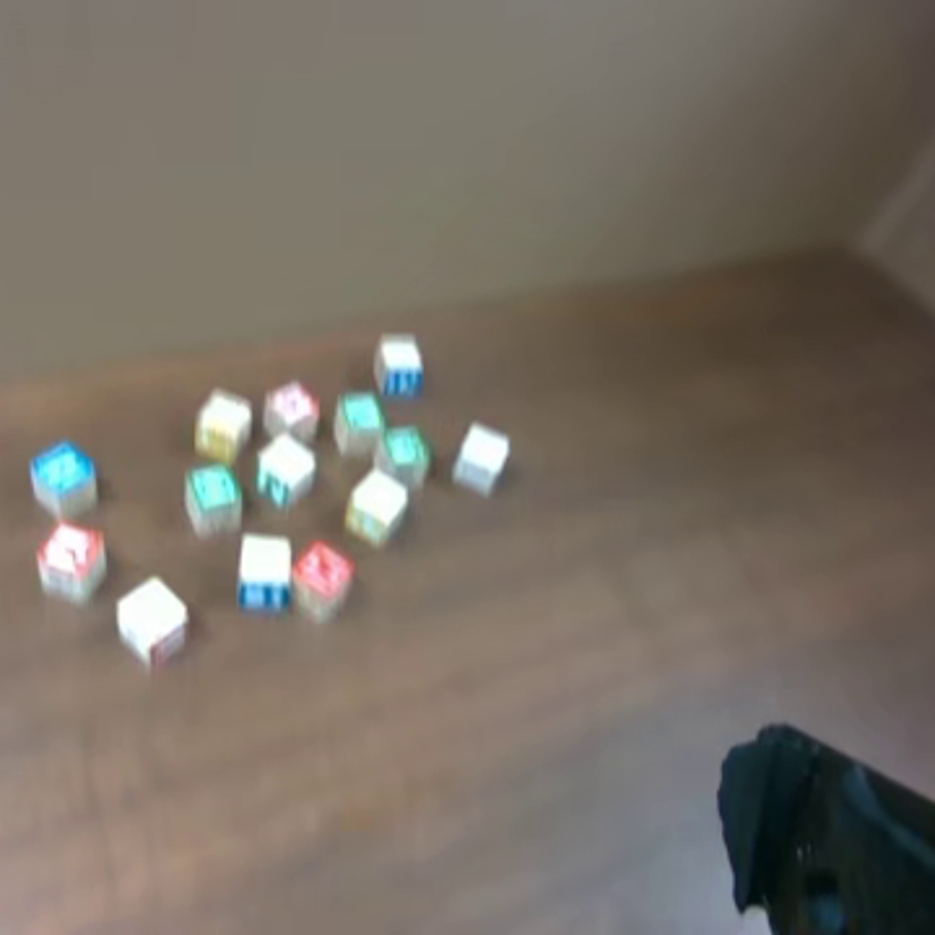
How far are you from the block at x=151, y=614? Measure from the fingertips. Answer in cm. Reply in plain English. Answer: The gap is 40.7 centimetres.
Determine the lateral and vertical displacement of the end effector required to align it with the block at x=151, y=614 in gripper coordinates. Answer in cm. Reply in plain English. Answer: Shift 11.0 centimetres to the left and 21.5 centimetres down.
